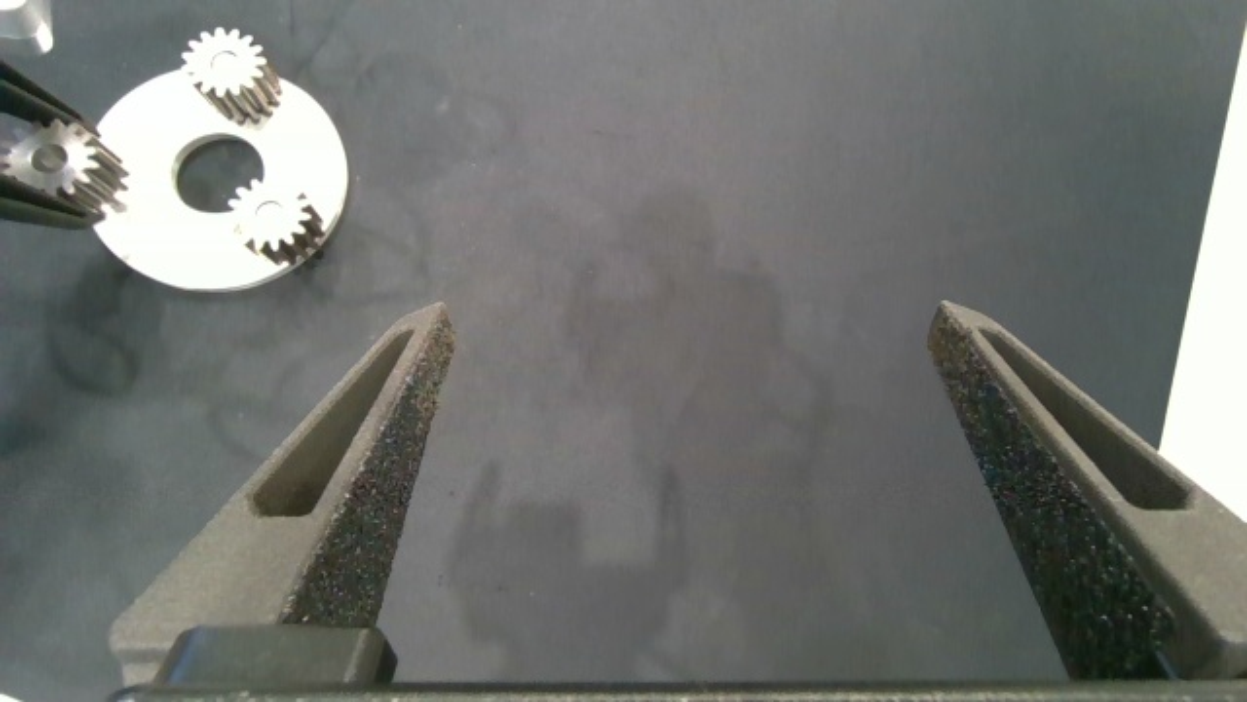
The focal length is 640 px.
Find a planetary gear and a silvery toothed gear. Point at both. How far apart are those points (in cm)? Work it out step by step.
Planetary gear: at (279, 227), depth ~ 33.5 cm
Silvery toothed gear: at (226, 69), depth ~ 34.0 cm
Offset across the image ~ 9.3 cm
Depth offset = 34.0 - 33.5 = 0.5 cm
Total distance = sqrt(offset across the image**2 + depth offset**2) = sqrt(9.3**2 + 0.5**2) = 9.3 cm
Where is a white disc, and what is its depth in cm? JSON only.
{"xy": [176, 242], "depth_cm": 35.1}
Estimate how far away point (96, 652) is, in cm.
31.1
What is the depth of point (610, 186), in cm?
40.1
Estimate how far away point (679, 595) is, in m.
0.36
